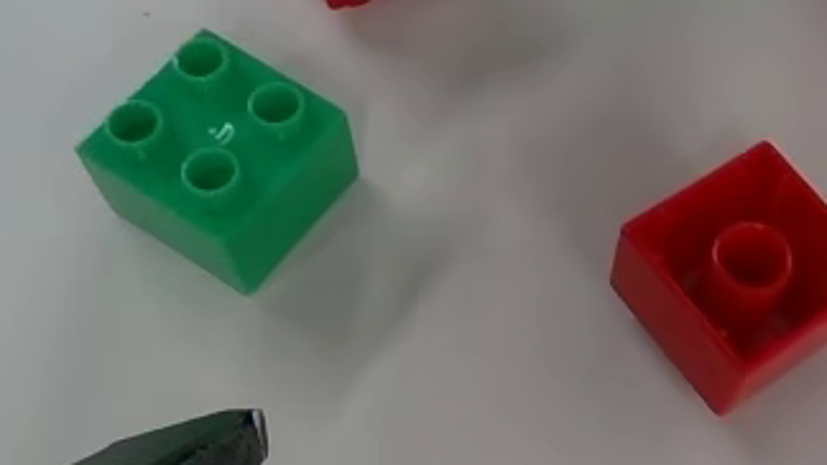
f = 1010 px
Q1. Suppose the red block near 744,274 gets towed away from the green block near 220,159. Which side of the red block near 744,274 is at the back, left or right?
A1. left

Q2. If the green block near 220,159 is dragged toward the red block near 744,274, which side of the green block near 220,159 leads, right or left?
A2. right

Q3. Taking the top-left corner as the origin, which would have the minimum y pixel coordinate, the red block near 744,274 or the green block near 220,159?
A3. the green block

